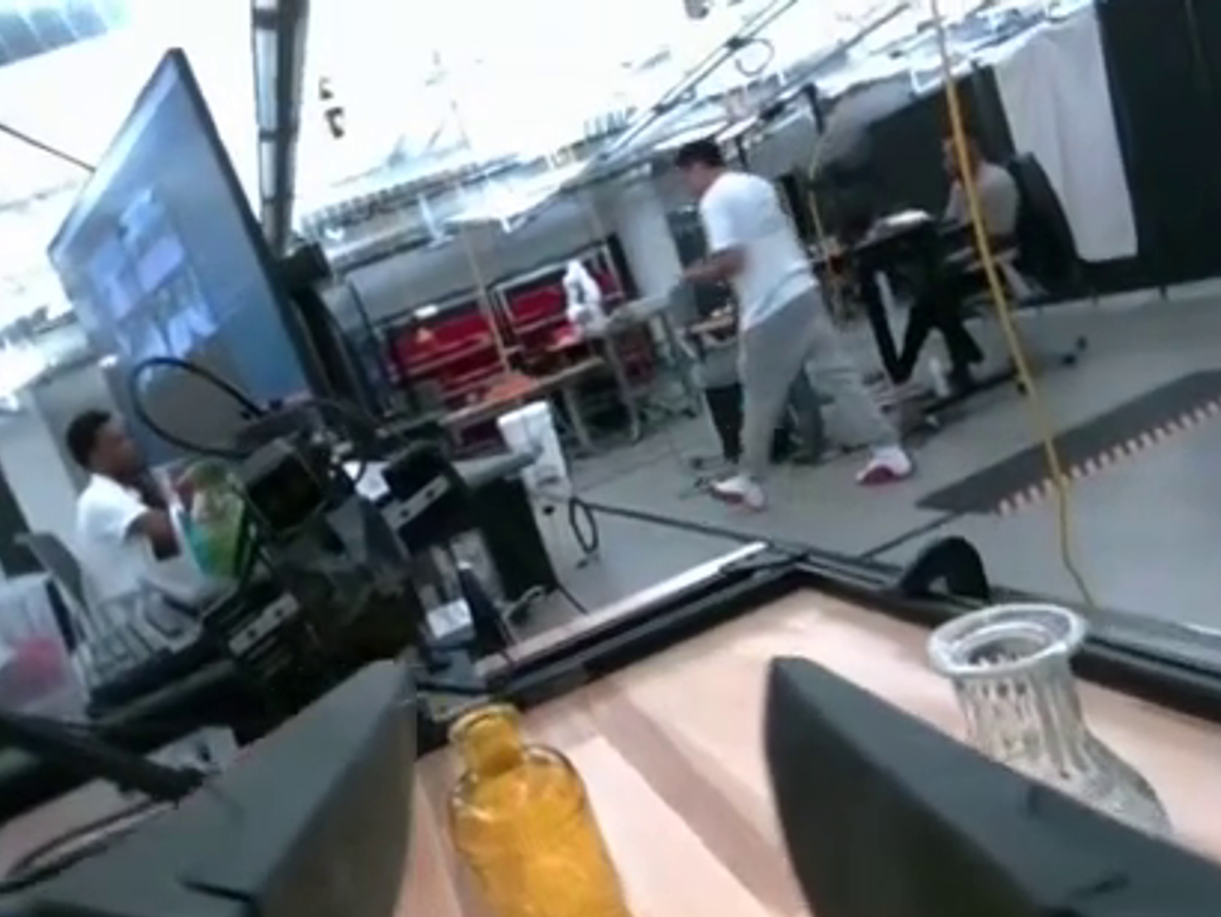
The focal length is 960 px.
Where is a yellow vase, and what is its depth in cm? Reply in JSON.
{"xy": [531, 847], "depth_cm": 41.3}
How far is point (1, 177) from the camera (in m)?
4.971
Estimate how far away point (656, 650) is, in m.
0.805
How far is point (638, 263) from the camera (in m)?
6.069
